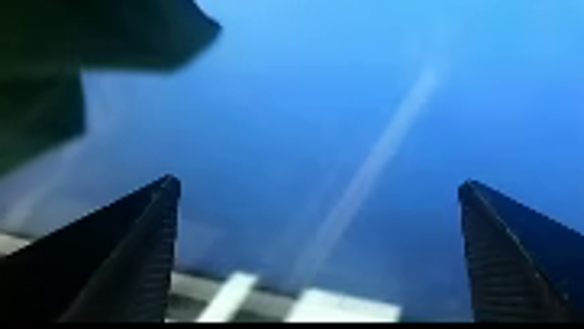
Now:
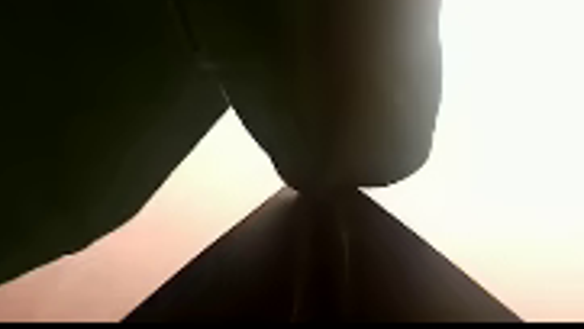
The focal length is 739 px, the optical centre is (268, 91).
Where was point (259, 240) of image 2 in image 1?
on the gripper
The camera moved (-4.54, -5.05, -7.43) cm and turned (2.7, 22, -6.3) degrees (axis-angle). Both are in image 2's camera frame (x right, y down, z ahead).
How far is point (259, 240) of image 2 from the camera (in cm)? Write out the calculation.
Match in image 1: it moves with the camera, so can't triangulate
Depth ~ 12.8 cm
